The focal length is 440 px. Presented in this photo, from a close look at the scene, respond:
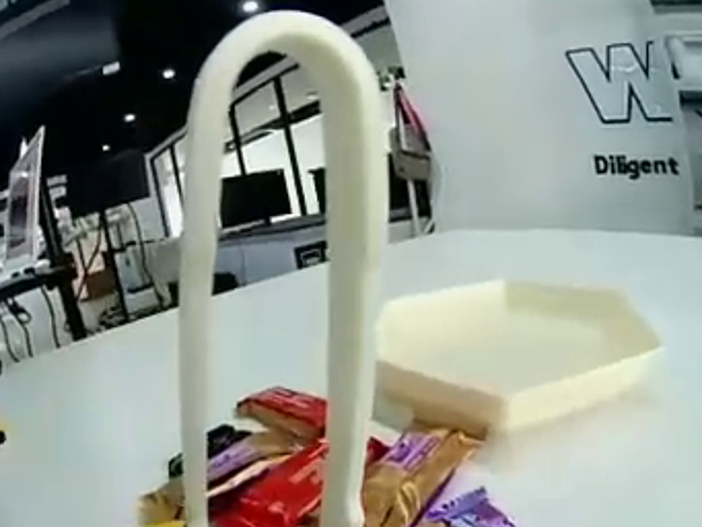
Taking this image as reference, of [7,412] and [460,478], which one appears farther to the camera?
[7,412]

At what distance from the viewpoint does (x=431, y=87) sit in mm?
2600

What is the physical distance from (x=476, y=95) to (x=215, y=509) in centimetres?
272.9

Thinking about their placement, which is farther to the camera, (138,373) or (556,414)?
(138,373)

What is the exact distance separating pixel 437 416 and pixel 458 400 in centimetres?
2.0

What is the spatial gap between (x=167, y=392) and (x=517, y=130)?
2566 mm

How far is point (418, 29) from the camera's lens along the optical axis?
2.538m

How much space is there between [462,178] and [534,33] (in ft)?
3.480

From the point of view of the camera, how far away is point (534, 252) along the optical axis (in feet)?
2.303

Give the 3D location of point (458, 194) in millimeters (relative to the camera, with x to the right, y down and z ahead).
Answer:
(684, -444, 2677)

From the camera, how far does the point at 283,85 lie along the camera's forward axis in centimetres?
424.8

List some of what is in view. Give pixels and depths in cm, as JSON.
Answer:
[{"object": "snacks", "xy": [400, 478], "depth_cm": 15.9}, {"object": "tray", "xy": [523, 355], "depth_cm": 28.4}]

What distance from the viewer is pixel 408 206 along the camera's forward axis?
2.747m

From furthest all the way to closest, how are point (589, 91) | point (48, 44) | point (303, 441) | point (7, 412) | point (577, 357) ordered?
1. point (589, 91)
2. point (48, 44)
3. point (7, 412)
4. point (577, 357)
5. point (303, 441)

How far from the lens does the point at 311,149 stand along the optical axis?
13.829 ft

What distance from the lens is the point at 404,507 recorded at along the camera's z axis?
14.6cm

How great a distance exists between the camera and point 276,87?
4.301 meters

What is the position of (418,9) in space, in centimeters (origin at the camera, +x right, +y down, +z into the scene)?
(52.4, -167.6, 249.2)
